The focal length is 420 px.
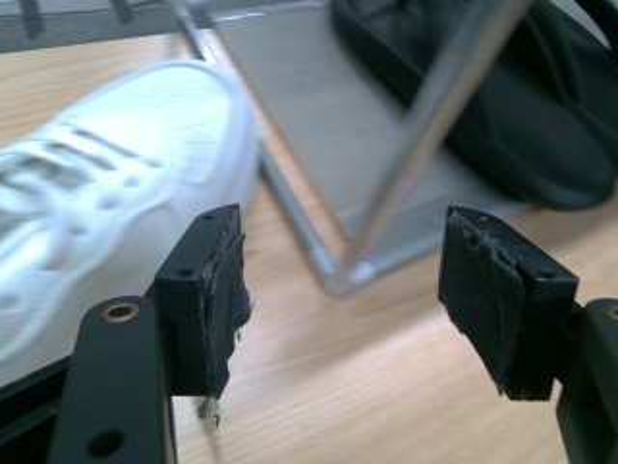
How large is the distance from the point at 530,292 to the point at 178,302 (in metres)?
0.06

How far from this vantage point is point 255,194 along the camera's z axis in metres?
0.25

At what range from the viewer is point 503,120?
0.28 m

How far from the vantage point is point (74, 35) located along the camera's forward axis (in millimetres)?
1040

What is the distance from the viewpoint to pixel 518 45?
31.8 cm

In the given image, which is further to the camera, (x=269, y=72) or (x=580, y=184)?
(x=269, y=72)

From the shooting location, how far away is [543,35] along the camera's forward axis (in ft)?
1.02

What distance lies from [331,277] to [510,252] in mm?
143

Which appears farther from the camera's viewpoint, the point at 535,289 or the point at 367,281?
the point at 367,281

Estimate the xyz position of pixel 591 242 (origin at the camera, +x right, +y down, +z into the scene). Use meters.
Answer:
(0.196, 0.007, 0.292)

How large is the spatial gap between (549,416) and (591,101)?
0.23 metres

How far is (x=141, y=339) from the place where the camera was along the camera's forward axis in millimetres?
63

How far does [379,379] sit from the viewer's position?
21.3cm

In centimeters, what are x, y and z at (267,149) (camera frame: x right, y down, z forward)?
(-2.7, -5.3, 27.0)

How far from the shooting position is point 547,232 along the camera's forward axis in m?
0.29

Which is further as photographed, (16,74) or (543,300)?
(16,74)

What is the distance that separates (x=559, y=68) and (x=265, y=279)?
0.27m

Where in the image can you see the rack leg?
(433,124)
